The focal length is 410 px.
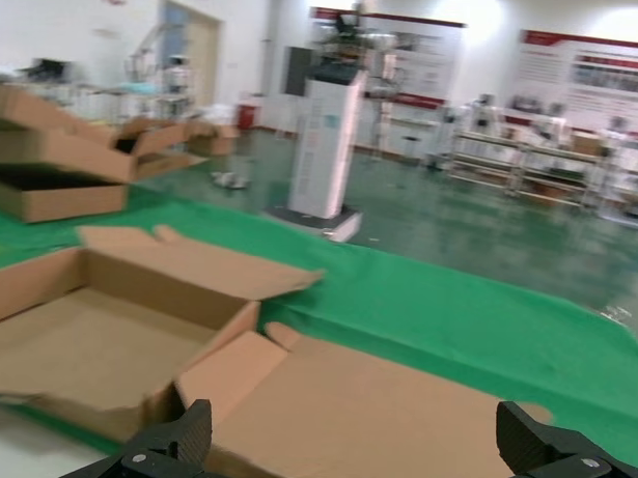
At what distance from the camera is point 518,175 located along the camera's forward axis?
5.683 meters

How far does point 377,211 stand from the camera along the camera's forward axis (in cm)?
412.0

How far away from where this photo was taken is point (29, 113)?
62.0cm

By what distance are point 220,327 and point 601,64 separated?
6.655 meters

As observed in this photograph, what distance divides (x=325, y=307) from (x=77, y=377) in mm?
305

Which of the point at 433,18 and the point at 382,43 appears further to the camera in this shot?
the point at 433,18

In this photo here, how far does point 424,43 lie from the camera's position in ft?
19.838

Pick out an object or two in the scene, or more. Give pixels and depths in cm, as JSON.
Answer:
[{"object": "bare lid", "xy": [382, 405], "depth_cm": 38.9}, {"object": "empty box", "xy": [83, 343], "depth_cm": 41.0}]

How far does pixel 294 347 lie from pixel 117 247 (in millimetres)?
289

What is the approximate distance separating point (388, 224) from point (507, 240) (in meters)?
1.195

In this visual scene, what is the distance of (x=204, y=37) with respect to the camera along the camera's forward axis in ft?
19.264

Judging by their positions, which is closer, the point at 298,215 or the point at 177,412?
the point at 177,412

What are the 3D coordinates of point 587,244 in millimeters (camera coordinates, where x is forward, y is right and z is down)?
(4212, 2829, 56)

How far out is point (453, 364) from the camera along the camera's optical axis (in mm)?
489

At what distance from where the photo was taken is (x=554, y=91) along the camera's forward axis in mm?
5589

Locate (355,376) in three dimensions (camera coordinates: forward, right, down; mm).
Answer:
(424, 38, 145)

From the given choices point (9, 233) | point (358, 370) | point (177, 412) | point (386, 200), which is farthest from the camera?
point (386, 200)

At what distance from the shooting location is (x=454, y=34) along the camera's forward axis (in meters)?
5.869
